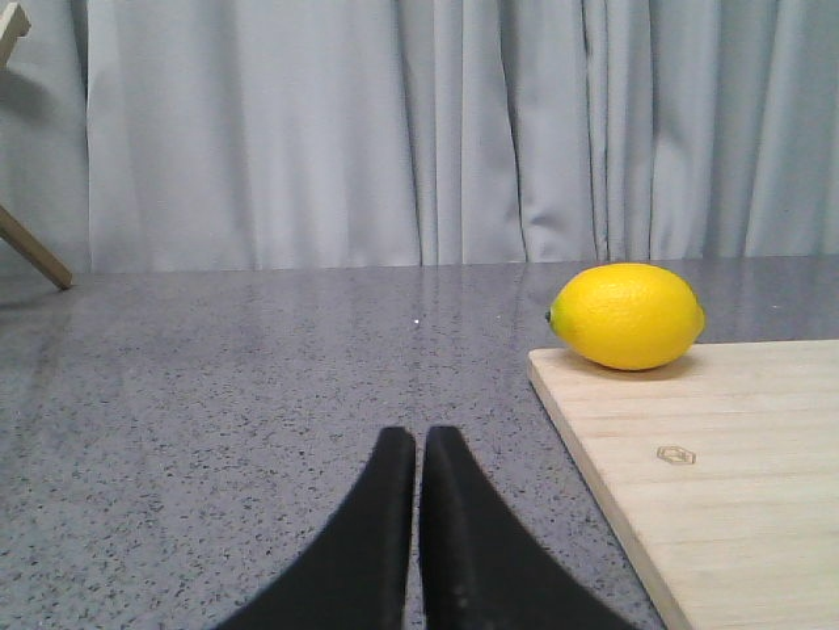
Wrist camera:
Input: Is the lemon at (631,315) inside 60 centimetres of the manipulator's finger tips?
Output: yep
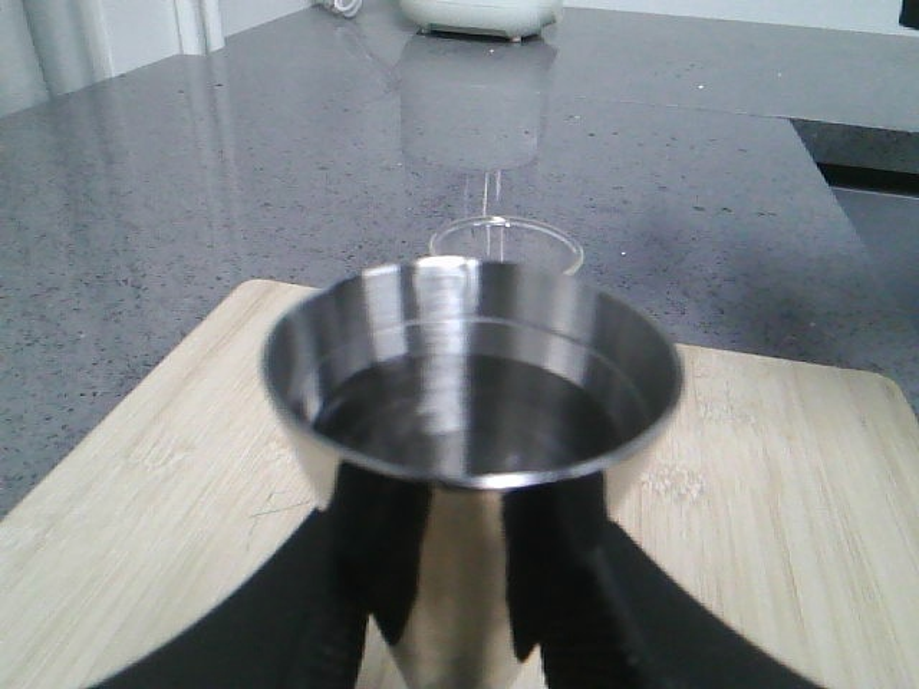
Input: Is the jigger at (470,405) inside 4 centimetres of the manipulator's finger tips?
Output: yep
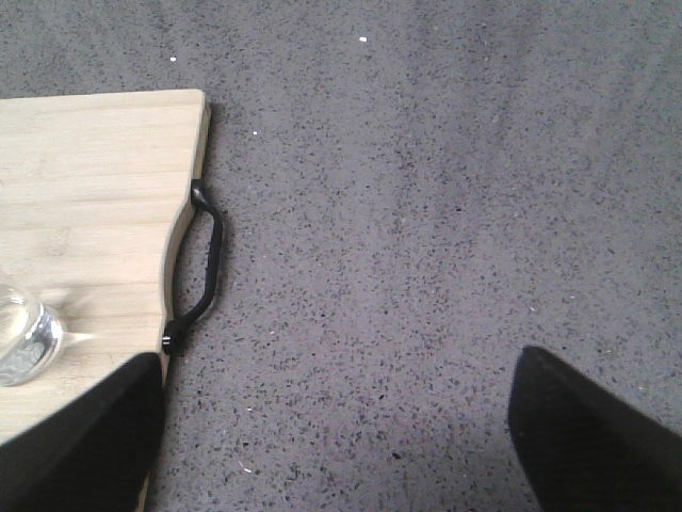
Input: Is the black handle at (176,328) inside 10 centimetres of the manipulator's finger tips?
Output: nope
